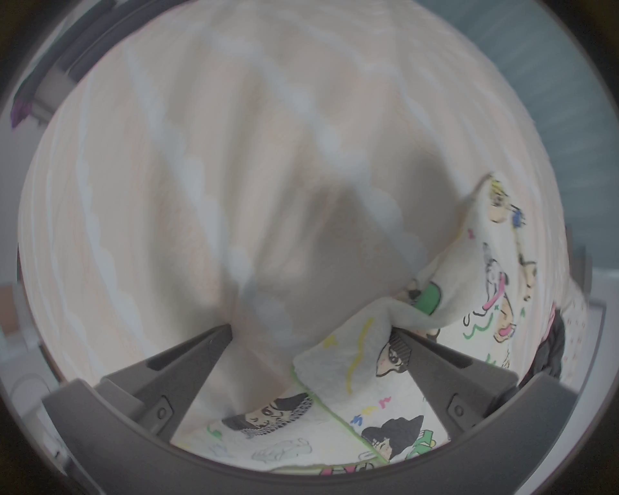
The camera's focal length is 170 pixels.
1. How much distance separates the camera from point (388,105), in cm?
8.5 centimetres.
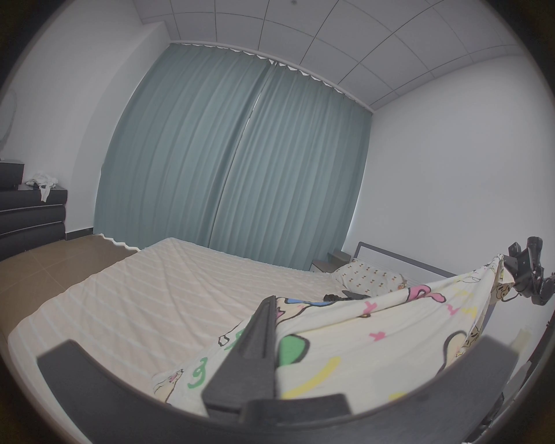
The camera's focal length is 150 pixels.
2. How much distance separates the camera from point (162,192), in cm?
134.9 centimetres.
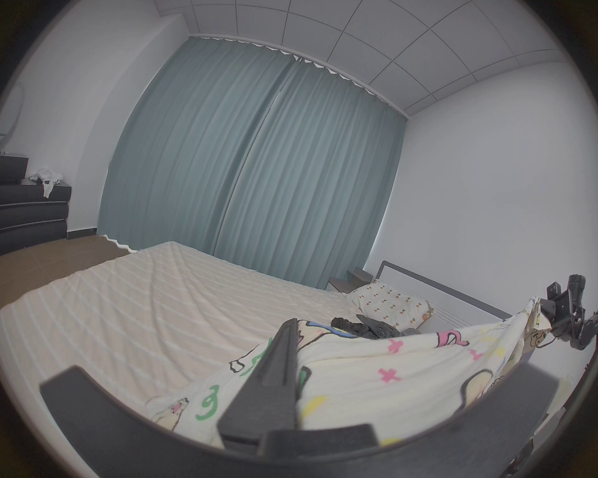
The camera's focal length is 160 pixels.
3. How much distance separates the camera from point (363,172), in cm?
169.0 centimetres.
